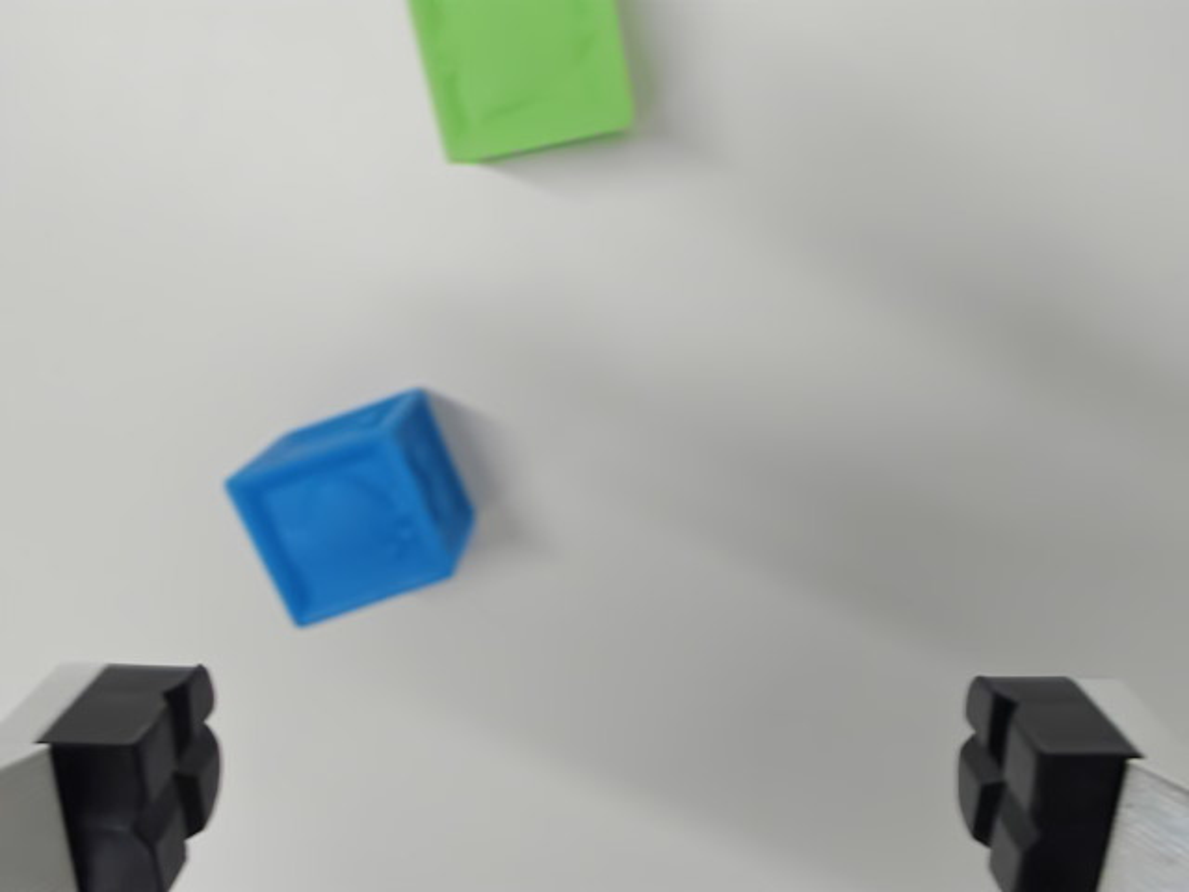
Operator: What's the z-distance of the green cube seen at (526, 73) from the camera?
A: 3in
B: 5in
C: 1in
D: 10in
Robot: D
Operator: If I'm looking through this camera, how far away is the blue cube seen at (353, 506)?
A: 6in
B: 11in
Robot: B
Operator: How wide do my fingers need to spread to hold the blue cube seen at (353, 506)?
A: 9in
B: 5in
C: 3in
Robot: C
